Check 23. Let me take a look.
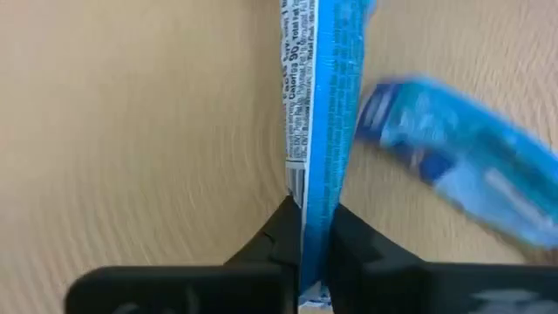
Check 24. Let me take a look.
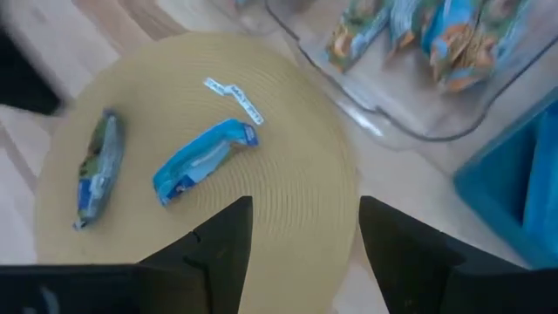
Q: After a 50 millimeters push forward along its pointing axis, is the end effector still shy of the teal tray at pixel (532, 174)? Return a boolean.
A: True
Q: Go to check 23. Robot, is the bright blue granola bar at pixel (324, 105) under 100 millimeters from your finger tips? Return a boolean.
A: True
